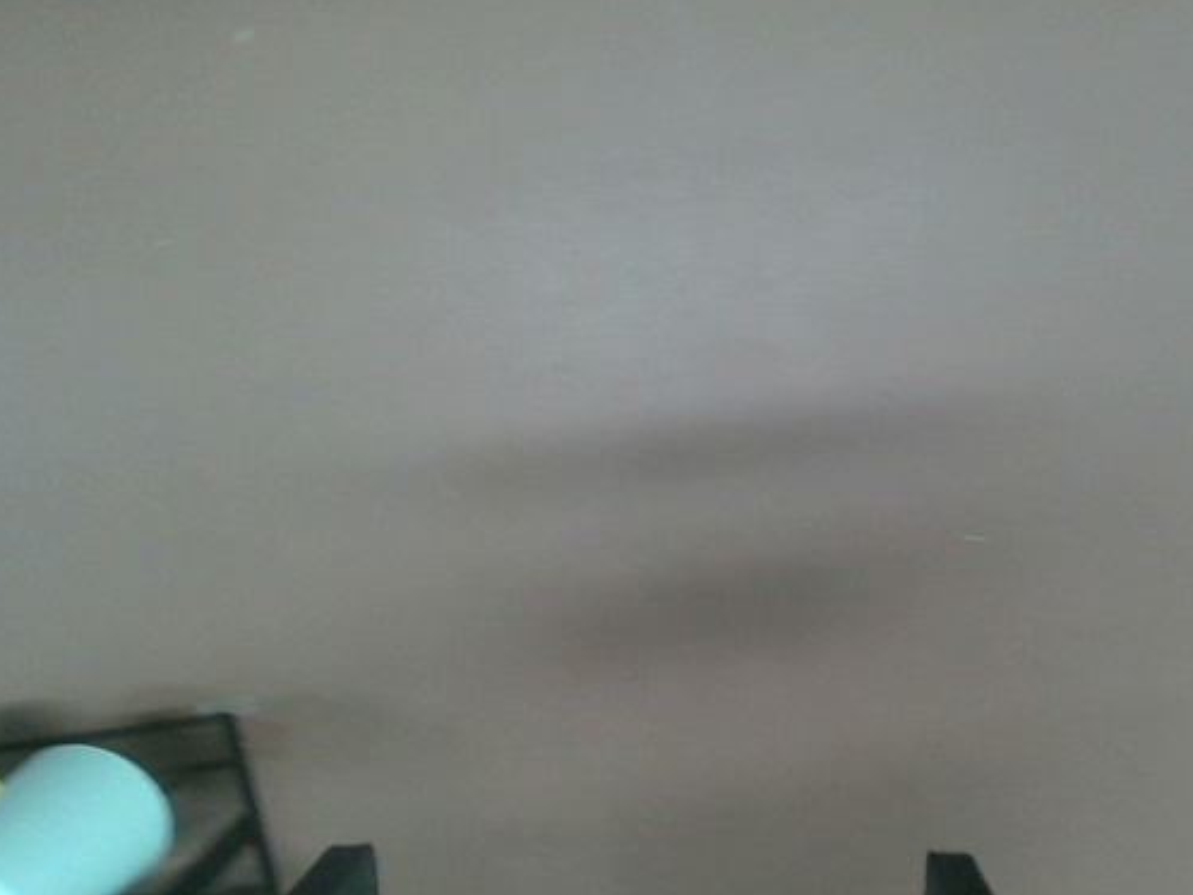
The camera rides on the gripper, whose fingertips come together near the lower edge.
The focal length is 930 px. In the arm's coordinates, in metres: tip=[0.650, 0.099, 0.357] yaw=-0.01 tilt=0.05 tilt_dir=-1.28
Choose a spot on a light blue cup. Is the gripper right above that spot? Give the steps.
Light blue cup: pixel (73, 831)
Spot straight below the gripper: (685, 536)
Error right in the image: about -0.267 m
Error up in the image: about -0.107 m
Image right, in the arm's axes = (cos(yaw), sin(yaw)) = (cos(-0.01), sin(-0.01)) = (1.000, -0.010)
Image up, in the arm's axes = (-sin(yaw), cos(yaw)) = (0.010, 1.000)
Move = error right * image right + error up * image up = -0.267 * (1.000, -0.010) + (-0.107) * (0.010, 1.000) = (-0.268, -0.104) m
Goal = tip + move = (0.650, 0.099) + (-0.268, -0.104) = (0.382, -0.005) m
Length of the move = sqrt((-0.268)^2 + (-0.104)^2) = 0.287 m
Lined up (within 0.02 m)? 0.287 >= 0.02, so no
